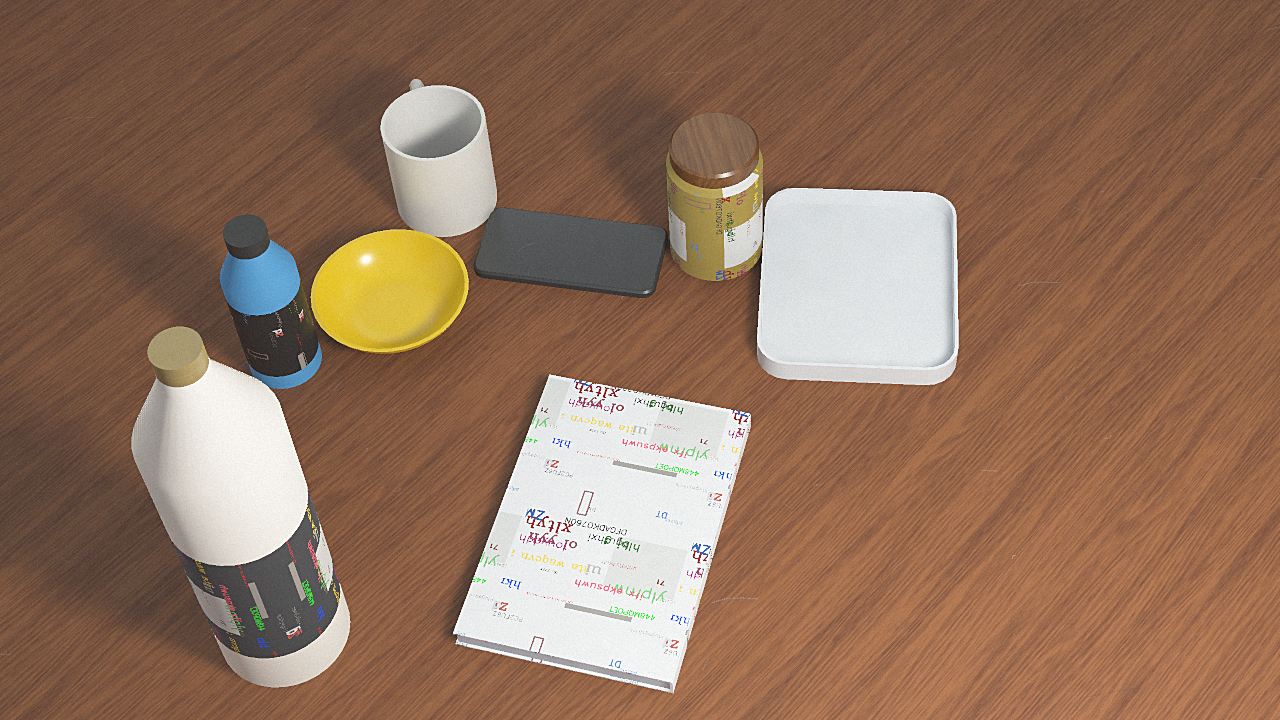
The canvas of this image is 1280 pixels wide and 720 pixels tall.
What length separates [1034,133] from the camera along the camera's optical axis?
153.5 cm

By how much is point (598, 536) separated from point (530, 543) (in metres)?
0.047

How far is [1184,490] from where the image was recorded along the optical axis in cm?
132.5

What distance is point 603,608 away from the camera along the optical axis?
1272 millimetres

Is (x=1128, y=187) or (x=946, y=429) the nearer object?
(x=946, y=429)

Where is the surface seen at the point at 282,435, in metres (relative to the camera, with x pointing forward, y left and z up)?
(1.103, 0.206, -0.044)

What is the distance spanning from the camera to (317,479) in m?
1.364

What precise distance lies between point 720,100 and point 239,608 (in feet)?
2.039

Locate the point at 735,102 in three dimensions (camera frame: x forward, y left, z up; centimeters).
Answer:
(157.1, -7.8, 21.1)

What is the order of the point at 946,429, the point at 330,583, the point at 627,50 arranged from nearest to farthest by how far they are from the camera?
the point at 330,583
the point at 946,429
the point at 627,50

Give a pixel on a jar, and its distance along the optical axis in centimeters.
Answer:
[715,196], 137.5 centimeters

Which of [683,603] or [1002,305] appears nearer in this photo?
[683,603]

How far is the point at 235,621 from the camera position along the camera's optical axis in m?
1.197

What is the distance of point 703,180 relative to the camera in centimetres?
136.6

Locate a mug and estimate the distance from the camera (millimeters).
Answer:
(445,181), 1448 millimeters

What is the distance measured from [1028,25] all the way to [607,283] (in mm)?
446

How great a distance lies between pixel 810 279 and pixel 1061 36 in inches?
13.42

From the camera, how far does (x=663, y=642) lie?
125.5 cm

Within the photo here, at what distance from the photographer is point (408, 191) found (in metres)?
1.465
